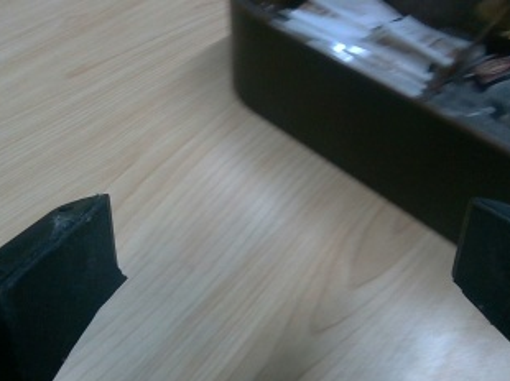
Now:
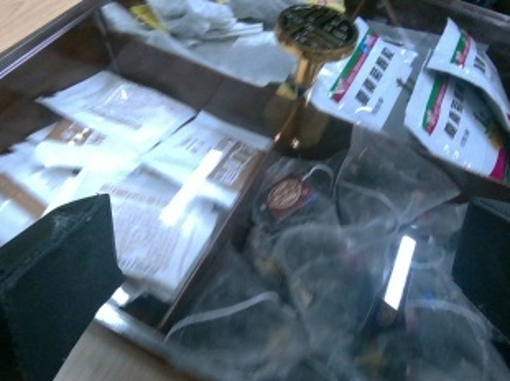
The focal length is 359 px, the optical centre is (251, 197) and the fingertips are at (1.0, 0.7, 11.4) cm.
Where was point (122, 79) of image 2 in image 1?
out of view
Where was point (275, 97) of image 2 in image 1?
[484, 1]
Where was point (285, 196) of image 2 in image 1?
[493, 66]
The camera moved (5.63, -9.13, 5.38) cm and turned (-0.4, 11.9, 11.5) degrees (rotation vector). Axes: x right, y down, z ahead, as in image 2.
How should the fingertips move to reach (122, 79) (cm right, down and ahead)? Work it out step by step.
Match in image 1: out of view, so can't triangulate
Estimated depth: about 20.7 cm
Right of the camera = (x - centre x) * depth / focal length = (122 - 251) * 20.7 / 359 = -7.4 cm
Down from the camera = (y - centre y) * depth / focal length = (79 - 197) * 20.7 / 359 = -6.8 cm
From the fingertips = (right, down, depth) - fingertips = (-7.4, -6.8, 20.7) - (1.0, 0.7, 11.4) = (-8.4, -7.5, 9.3) cm
Would the fingertips close on that exact spot? no
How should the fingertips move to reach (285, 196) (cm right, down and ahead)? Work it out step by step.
Match in image 1: (493, 66)
Lens distortion: small
Corrected for the turn = (493, 66) rotated by (0.4, -11.9, -11.5) degrees = (371, 42)
Disparity in y = 42 - 196 = -154 px
Pixels from centre = 42 - 197 = -155 px
Depth = (focal length * move down - pixels from centre * move ahead) / disparity = (359 * (-9.13) - (-155) * 5.38) / (-154) = (-3277.67 - (-833.9)) / (-154) = -2443.77 / (-154) = 15.9 cm
Right of the camera = (x - centre x) * depth / focal length = (285 - 251) * 15.9 / 359 = 1.5 cm
Down from the camera = (y - centre y) * depth / focal length = (196 - 197) * 15.9 / 359 = 0.0 cm
From the fingertips = (right, down, depth) - fingertips = (1.5, 0.0, 15.9) - (1.0, 0.7, 11.4) = (0.5, -0.7, 4.5) cm
Would the fingertips close on that exact spot? no
